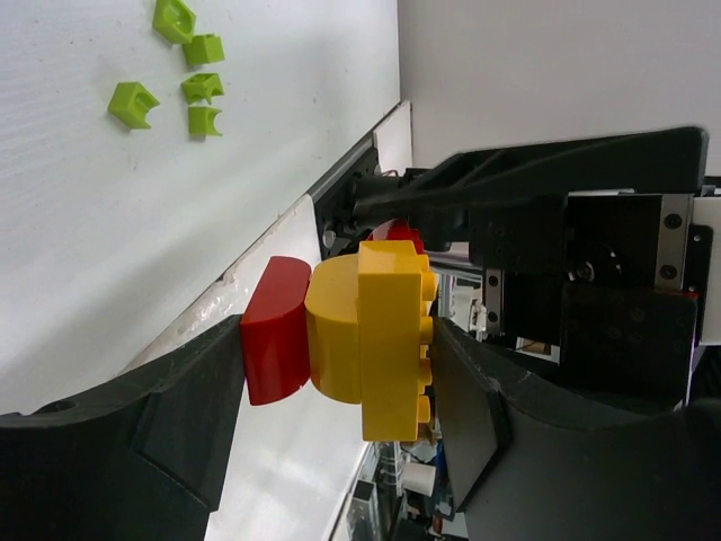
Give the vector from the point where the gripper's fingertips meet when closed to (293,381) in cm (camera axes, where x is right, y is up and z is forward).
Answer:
(-1.8, -2.0, 0.1)

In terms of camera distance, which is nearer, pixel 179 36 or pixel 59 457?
pixel 59 457

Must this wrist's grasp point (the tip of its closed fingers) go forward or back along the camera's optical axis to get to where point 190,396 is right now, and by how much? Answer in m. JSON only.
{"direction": "back", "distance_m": 0.054}

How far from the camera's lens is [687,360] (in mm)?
170

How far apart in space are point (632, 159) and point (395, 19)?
1.867ft

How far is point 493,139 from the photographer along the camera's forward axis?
72.2 cm

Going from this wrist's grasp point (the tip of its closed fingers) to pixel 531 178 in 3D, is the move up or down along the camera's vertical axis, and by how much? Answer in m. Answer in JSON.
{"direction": "up", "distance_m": 0.054}

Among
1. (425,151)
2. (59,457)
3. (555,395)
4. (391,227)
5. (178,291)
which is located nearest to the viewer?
(59,457)

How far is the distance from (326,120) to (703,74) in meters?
0.531

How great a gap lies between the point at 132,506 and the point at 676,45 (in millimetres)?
766

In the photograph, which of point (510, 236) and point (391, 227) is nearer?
point (391, 227)

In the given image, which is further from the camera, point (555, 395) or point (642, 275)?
point (642, 275)

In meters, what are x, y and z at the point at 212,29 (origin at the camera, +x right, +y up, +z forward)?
(-0.093, 0.153, 0.270)

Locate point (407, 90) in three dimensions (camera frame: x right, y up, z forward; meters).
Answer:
(0.073, 0.306, 0.722)

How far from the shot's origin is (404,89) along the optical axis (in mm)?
722

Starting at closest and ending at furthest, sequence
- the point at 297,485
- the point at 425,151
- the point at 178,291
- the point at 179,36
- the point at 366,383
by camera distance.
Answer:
the point at 366,383, the point at 179,36, the point at 178,291, the point at 297,485, the point at 425,151

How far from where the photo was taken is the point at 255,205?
341 millimetres

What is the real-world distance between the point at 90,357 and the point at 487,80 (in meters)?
0.660

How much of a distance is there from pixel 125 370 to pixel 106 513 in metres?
0.194

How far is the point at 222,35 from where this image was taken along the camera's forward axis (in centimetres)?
28.0

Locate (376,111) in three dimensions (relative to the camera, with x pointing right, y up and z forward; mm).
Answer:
(19, 223, 591)

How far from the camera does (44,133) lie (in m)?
0.183

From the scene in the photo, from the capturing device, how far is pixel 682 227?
17.1cm

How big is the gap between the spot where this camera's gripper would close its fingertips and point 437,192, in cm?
6.4

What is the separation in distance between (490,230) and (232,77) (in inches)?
7.95

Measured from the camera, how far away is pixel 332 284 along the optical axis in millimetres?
164

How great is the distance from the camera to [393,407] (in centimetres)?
14.9
